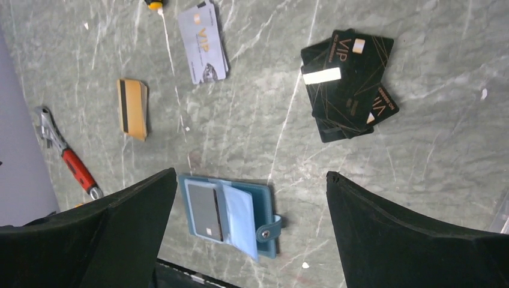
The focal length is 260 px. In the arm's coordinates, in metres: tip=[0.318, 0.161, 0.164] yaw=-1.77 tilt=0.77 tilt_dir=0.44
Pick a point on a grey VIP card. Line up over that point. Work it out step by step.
Grey VIP card: pixel (197, 19)
Spot straight below the gripper: (325, 127)
Gap right in the picture ~ -0.162 m
Gap up in the picture ~ 0.117 m
Picture right, in the arm's axes = (cos(yaw), sin(yaw)) = (cos(-1.77), sin(-1.77)) = (-0.198, -0.980)
Picture up, in the arm's axes = (-sin(yaw), cos(yaw)) = (0.980, -0.198)
Move = gap right * picture right + gap up * picture up = -0.162 * (-0.198, -0.980) + 0.117 * (0.980, -0.198) = (0.147, 0.136) m
Target = tip + move = (0.318, 0.161) + (0.147, 0.136) = (0.465, 0.297) m
Distance to move = sqrt(0.147**2 + 0.136**2) = 0.200 m
Lined up to begin with (within 0.02 m)? 0.200 >= 0.02, so no
